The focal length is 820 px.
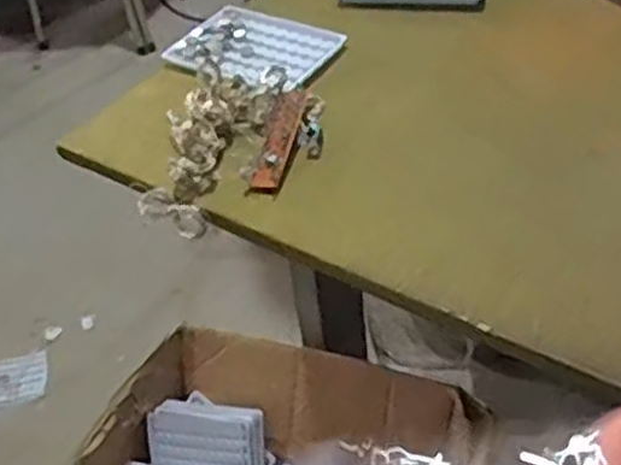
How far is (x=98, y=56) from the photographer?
208.1cm

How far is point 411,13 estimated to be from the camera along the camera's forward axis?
0.712 meters

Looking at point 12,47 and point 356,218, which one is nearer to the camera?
point 356,218

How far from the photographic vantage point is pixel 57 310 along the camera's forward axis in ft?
4.919

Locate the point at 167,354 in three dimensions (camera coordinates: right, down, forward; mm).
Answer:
(-171, 146, 997)

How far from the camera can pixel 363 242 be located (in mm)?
515

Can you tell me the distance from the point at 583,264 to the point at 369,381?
466mm

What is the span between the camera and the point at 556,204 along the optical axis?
1.744 ft

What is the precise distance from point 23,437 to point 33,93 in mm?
1076

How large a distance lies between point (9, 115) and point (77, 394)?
1.015 metres

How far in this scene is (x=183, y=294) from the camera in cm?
151.4

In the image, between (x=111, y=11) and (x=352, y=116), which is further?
(x=111, y=11)

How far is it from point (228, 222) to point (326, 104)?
13.3 cm

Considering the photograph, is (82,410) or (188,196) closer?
(188,196)

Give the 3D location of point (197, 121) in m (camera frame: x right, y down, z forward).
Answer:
(-0.081, -0.080, 0.592)

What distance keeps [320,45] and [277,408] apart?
1.534 ft

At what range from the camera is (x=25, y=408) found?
1336mm

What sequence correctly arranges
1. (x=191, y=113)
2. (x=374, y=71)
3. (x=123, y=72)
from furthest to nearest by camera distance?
(x=123, y=72) > (x=374, y=71) > (x=191, y=113)

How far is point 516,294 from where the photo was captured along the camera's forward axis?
18.37 inches

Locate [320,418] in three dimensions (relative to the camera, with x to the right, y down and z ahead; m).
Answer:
(0.011, 0.213, 0.949)

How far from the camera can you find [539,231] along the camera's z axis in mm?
507

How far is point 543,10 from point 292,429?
54.9cm

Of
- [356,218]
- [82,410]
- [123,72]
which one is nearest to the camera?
[356,218]
